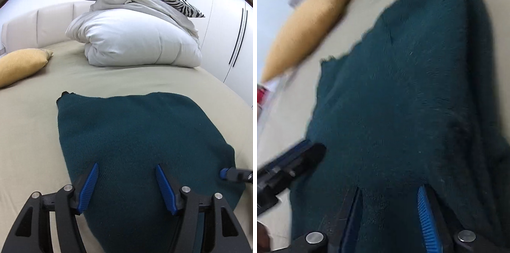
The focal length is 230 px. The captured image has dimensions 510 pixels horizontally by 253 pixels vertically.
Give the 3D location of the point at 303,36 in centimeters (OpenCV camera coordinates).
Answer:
(-21.6, -24.6, 57.3)

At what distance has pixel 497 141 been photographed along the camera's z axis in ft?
0.324

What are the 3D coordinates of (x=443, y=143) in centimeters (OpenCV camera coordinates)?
(2.7, 0.8, 10.4)

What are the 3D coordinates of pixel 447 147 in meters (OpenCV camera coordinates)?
(0.029, 0.009, 0.103)

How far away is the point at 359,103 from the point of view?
200mm

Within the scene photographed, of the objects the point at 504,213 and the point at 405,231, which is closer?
the point at 504,213

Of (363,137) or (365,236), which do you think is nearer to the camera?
(365,236)

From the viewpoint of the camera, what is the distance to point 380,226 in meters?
0.131

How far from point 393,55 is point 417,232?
5.51 inches

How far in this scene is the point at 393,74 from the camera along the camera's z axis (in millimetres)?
179

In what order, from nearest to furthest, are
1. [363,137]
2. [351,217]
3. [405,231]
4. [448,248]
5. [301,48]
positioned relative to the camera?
[448,248] → [351,217] → [405,231] → [363,137] → [301,48]

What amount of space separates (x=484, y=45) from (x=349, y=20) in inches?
16.08

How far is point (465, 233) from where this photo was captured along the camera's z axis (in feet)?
0.236

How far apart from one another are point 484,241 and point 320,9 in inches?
24.59

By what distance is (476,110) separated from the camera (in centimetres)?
11.2

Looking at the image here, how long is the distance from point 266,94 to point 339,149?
2.696 meters

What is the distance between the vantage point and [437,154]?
10.4 cm

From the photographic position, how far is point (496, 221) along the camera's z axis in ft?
0.264

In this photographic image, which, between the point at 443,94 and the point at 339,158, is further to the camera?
the point at 339,158

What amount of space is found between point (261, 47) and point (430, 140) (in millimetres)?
2378

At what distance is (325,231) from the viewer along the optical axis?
0.079 m

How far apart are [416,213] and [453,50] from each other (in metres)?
0.095

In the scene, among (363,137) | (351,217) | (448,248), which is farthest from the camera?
(363,137)
